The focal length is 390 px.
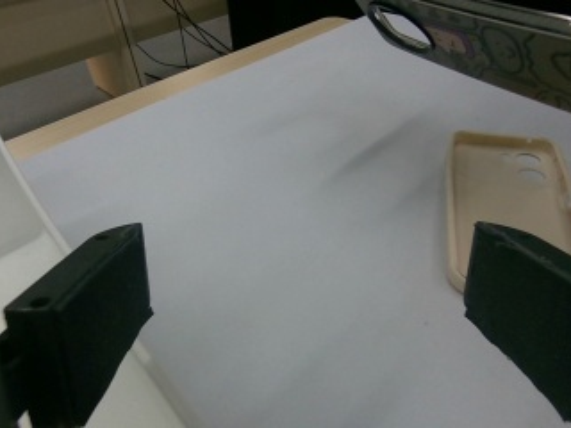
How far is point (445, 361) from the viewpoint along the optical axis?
201mm

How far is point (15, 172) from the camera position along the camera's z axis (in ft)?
0.58

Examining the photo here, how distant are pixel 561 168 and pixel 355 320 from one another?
0.21 metres

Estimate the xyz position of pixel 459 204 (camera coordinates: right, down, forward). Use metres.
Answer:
(0.127, -0.007, 0.287)

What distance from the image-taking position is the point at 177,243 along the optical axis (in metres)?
0.27

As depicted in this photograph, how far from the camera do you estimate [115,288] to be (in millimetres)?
79

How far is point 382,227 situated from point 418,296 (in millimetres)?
60

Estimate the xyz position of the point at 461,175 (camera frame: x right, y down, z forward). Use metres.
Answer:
(0.140, -0.031, 0.311)

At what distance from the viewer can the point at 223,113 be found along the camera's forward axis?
0.41 meters

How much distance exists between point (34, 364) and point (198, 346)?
0.16 m

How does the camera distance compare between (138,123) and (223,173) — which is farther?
(138,123)

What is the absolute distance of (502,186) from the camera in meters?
0.30

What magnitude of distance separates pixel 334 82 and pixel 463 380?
34.7 cm

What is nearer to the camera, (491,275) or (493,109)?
(491,275)

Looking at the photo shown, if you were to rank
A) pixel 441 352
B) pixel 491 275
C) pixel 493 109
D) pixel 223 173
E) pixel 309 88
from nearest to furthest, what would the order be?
pixel 491 275 < pixel 441 352 < pixel 223 173 < pixel 493 109 < pixel 309 88

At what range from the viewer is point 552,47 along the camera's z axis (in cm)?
19.5

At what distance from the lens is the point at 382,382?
0.634 ft
